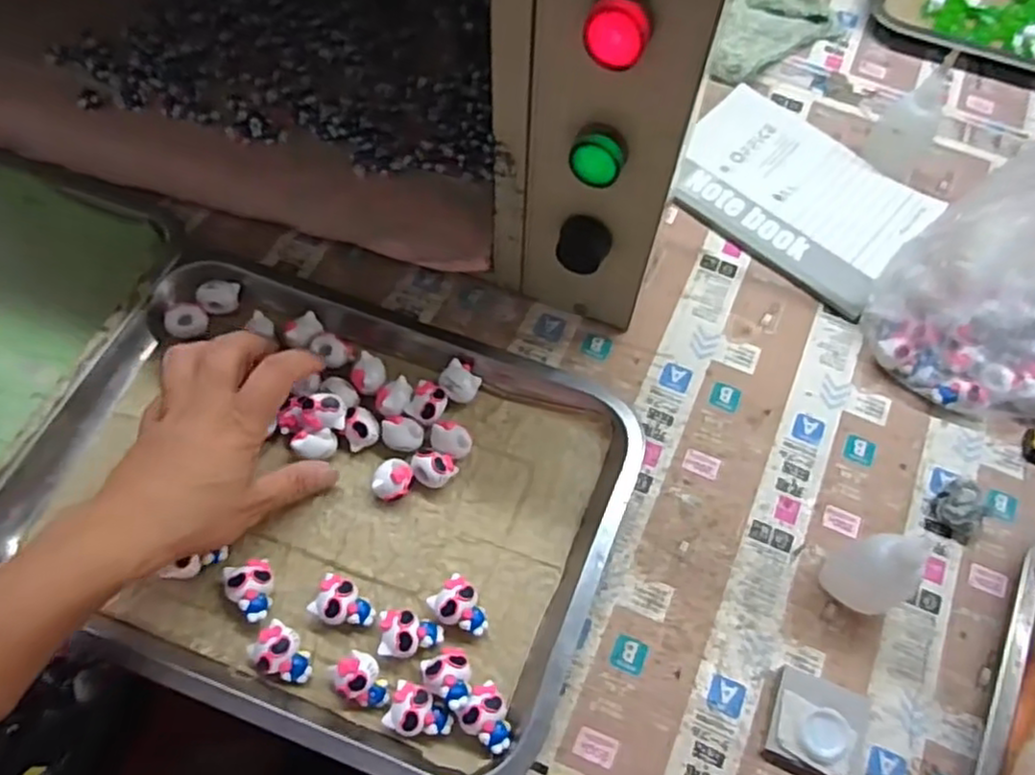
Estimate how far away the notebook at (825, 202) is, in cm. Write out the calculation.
Opposite edges: (695, 127), (891, 259)
Physical size: about 18.7 cm
Size in pixels = sqrt((891 - 695)^2 + (259 - 127)^2) = 236 px
Focal length: about 700 px
Distance from the camera = focal length * physical size / size in pixels = 700 * 18.7 / 236 = 55.5 cm
